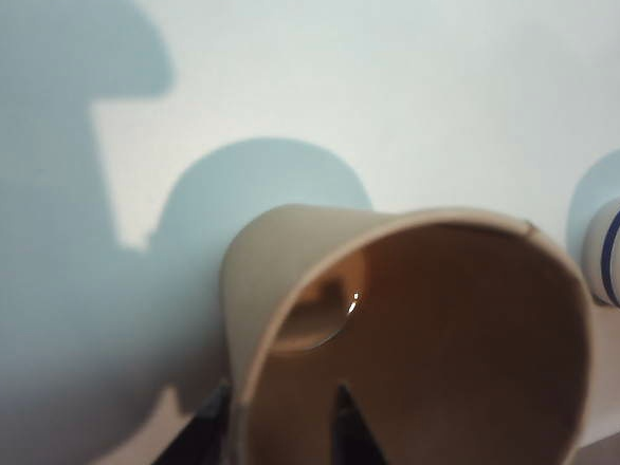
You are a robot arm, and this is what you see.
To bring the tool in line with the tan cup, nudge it right.
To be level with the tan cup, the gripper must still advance 4.7cm.
